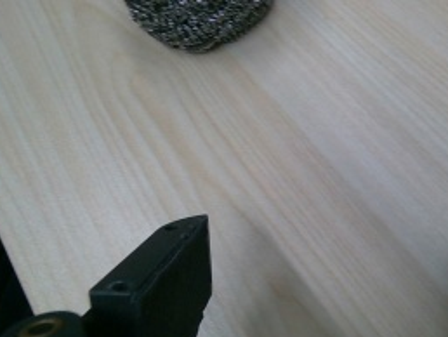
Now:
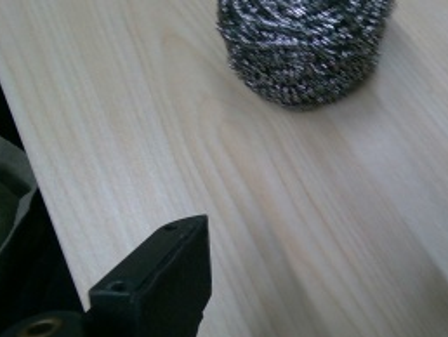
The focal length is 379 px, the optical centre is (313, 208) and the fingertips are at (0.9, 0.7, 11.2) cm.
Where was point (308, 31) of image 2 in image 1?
out of view
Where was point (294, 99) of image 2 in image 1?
[193, 40]
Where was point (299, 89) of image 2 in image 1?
[192, 25]
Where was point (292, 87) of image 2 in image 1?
[185, 24]
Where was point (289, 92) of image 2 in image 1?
[184, 31]
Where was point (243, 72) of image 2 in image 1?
[141, 18]
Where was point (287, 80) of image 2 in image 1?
[176, 16]
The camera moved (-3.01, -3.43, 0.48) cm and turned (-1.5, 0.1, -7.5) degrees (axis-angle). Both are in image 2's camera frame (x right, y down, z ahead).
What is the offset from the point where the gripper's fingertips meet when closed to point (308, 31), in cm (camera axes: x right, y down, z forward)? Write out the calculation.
Match in image 1: out of view, so can't triangulate
Estimated depth ≈ 11.1 cm
Right of the camera = (x - centre x) · depth / focal length = (308 - 313) · 11.1 / 379 = -0.1 cm
Down from the camera = (y - centre y) · depth / focal length = (31 - 208) · 11.1 / 379 = -5.2 cm
Offset = (right, down, depth) - fingertips = (-0.1, -5.2, 11.1) - (0.9, 0.7, 11.2) = (-1.0, -5.9, -0.1) cm
Between the fingers? no
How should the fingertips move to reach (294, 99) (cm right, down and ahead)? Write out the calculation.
Match in image 1: (193, 40)
Lens distortion: small
Corrected for the turn = (193, 40) rotated by (1.5, -0.1, 7.5) degrees = (215, 13)
Shift in y = 13 - 99 = -86 px
Pixels from centre = 13 - 208 = -195 px
Depth = (focal length · move down - pixels from centre · move ahead) / shift = (379 · (-3.43) - (-195) · 0.48) / (-86) = (-1299.97 - (-93.6)) / (-86) = -1206.37 / (-86) = 14.0 cm
Right of the camera = (x - centre x) · depth / focal length = (294 - 313) · 14.0 / 379 = -0.7 cm
Down from the camera = (y - centre y) · depth / focal length = (99 - 208) · 14.0 / 379 = -4.0 cm
Offset = (right, down, depth) - fingertips = (-0.7, -4.0, 14.0) - (0.9, 0.7, 11.2) = (-1.6, -4.7, 2.8) cm
Between the fingers? no
